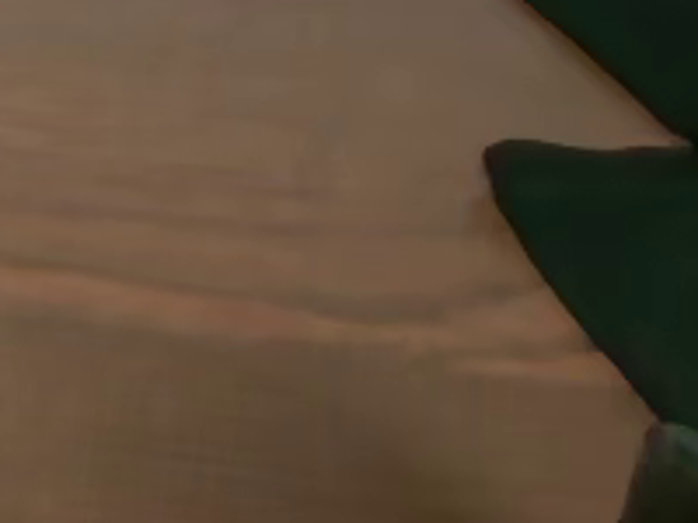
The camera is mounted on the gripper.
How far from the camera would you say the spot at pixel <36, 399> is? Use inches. 11.4 inches
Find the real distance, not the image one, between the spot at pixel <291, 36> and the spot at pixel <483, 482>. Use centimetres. 20.4 centimetres
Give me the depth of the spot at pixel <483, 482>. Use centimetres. 30.1 centimetres
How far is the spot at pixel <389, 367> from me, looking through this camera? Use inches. 12.7 inches
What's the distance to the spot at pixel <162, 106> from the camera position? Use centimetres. 39.2 centimetres
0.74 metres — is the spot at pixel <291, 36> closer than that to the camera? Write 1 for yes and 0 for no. 1
